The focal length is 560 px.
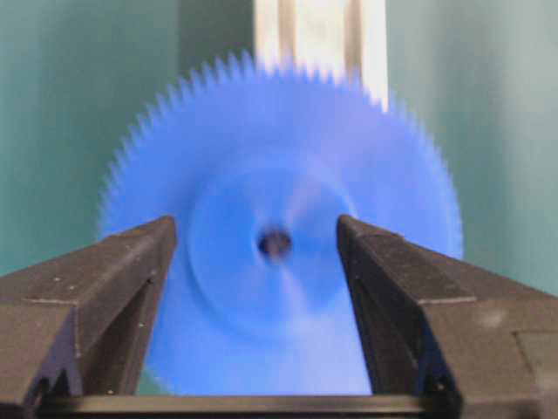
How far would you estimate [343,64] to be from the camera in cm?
21.8

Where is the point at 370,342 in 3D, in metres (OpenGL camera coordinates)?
(0.024, -0.033, -0.132)

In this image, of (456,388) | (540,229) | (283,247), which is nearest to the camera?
(456,388)

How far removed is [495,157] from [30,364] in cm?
21.7

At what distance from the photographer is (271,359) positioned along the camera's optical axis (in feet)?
0.636

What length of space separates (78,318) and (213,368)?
108 mm

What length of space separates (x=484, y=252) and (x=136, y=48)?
186 mm

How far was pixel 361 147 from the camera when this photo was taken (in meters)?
0.191

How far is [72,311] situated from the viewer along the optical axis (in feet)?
0.304

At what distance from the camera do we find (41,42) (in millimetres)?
274

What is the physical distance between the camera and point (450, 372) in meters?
0.082

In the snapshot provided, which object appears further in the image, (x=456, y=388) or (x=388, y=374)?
(x=388, y=374)

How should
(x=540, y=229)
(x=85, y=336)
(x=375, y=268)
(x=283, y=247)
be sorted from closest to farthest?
(x=85, y=336)
(x=375, y=268)
(x=283, y=247)
(x=540, y=229)

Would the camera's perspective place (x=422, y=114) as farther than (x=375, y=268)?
Yes

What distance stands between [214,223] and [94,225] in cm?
9.9

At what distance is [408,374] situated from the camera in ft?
0.406

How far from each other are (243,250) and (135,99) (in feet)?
0.383

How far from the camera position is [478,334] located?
0.088m

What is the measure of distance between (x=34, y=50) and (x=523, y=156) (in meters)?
0.237

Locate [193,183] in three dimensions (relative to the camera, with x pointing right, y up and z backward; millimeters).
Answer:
(-26, 8, -197)

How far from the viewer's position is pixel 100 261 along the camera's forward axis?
118mm

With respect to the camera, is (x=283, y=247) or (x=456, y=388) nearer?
(x=456, y=388)

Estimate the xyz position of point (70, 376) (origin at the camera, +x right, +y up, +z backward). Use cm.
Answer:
(-3.3, -2.9, -9.3)
